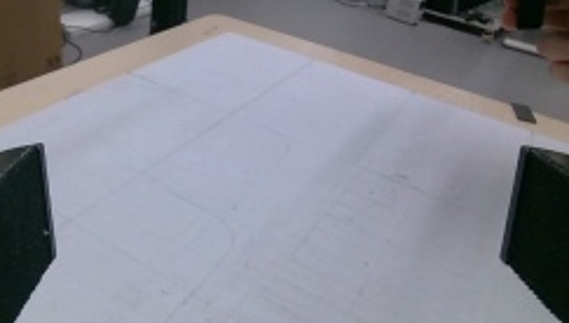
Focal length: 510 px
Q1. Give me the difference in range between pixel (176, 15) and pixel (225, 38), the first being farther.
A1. 0.80m.

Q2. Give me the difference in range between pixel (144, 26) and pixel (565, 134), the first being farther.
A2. 1.83m.

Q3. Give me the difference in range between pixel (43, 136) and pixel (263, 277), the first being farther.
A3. 0.08m.

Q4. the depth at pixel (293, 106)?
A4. 0.53m.

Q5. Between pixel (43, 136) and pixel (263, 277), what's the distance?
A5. 0.22m.

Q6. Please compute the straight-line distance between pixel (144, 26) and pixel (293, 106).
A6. 2.11m.

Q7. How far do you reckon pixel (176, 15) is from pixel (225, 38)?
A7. 0.88m.

